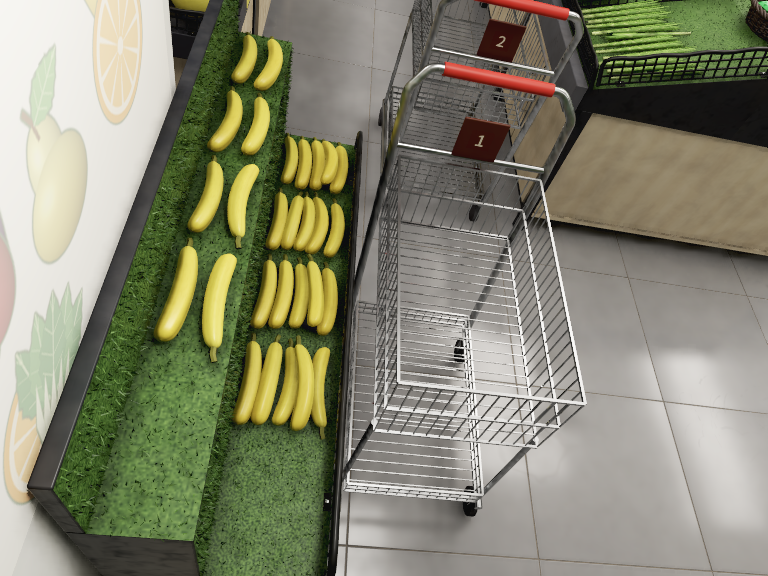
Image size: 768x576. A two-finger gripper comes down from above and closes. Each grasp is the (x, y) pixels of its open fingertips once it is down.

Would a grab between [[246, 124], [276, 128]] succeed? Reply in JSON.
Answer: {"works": true}

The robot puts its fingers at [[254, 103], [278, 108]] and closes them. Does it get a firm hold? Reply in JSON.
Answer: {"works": false, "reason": "slips"}

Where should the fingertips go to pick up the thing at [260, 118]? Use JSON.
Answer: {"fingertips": [[247, 127], [273, 132]]}

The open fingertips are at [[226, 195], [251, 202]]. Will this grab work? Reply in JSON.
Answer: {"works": true}

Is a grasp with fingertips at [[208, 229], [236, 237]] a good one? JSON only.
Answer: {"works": false, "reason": "finger_hits_object"}

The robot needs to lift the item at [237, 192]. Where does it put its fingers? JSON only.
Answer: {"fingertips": [[224, 206], [249, 209]]}

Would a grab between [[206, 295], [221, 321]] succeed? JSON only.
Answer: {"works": false, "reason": "too_narrow"}

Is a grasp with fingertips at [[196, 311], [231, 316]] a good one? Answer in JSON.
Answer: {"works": true}

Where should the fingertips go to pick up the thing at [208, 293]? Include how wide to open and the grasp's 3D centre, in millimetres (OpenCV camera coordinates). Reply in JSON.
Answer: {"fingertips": [[196, 306], [231, 310]], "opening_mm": 53, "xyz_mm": [-262, 32, 914]}

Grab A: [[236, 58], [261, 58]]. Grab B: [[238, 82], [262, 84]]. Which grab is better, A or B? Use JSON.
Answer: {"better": "A", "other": "finger_hits_object"}

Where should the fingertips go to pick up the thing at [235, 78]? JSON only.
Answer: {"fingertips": [[236, 60], [260, 65]]}

